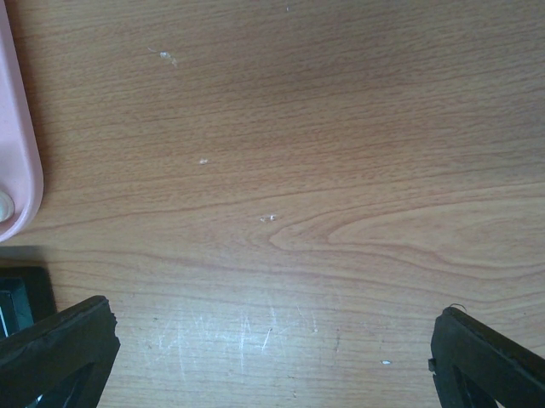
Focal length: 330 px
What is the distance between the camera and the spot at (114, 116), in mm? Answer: 150 mm
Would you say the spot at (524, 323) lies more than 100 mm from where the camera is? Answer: Yes
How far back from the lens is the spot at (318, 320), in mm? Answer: 158 mm
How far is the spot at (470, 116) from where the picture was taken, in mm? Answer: 132 mm
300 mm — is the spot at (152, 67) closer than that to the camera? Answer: Yes
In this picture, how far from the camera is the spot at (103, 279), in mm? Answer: 169 mm
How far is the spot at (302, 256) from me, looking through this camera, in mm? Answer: 153 mm
